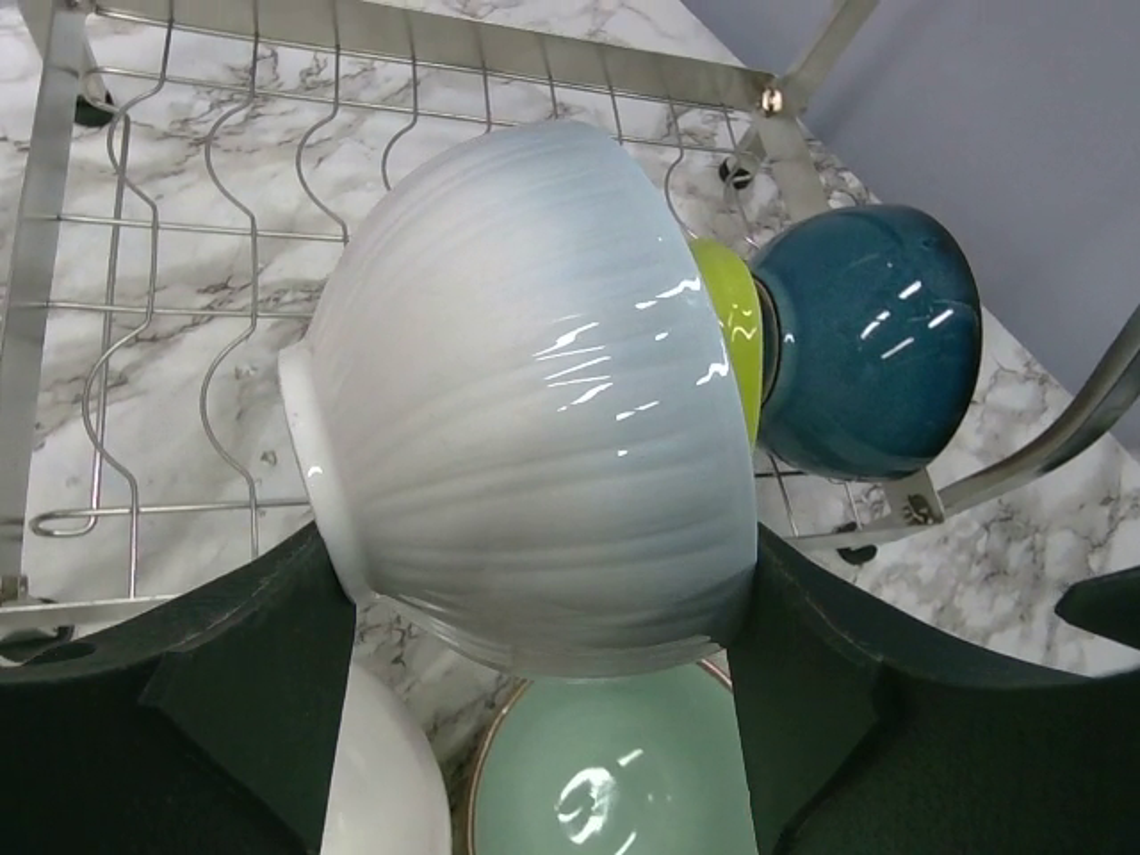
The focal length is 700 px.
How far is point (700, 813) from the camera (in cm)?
28.4
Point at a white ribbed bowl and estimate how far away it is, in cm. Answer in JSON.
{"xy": [508, 387], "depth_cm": 9.9}
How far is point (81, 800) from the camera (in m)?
0.06
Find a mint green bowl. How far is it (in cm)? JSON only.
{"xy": [547, 779], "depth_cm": 29.3}
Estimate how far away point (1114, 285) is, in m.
0.48
